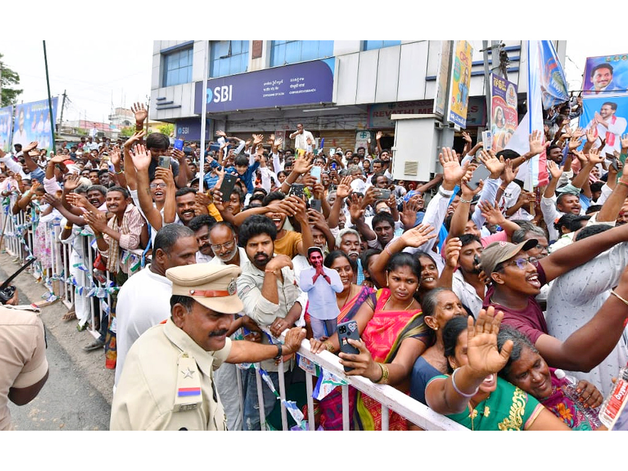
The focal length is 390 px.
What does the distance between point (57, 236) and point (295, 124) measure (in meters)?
14.5

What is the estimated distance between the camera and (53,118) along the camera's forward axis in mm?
10672

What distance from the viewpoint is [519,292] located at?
7.04 ft

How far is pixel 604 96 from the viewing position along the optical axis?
9.73 m

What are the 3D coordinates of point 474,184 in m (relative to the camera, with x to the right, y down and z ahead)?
(1.35, -0.43, 3.29)

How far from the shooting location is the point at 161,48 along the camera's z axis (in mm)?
24453

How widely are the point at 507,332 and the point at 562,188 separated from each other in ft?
14.1

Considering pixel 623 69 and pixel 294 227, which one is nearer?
pixel 294 227

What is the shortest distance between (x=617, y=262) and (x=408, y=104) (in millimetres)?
13055

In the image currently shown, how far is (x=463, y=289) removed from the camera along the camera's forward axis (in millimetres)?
2650

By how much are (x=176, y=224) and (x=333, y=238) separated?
153cm

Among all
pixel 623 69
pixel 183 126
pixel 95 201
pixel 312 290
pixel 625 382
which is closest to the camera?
pixel 625 382

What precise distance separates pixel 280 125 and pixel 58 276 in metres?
15.0

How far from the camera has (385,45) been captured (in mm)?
14375

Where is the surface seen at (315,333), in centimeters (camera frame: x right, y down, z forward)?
(1, 53, 211)

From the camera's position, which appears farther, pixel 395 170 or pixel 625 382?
pixel 395 170

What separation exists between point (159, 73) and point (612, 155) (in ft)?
82.9

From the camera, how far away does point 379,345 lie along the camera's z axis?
6.71 feet

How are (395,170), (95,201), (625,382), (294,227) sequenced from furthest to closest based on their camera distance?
(395,170), (95,201), (294,227), (625,382)

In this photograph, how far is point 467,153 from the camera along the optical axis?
21.6ft

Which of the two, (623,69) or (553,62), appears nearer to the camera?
(553,62)

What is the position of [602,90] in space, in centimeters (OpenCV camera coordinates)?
(873, -440, 1183)

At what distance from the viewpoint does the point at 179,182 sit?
514 centimetres
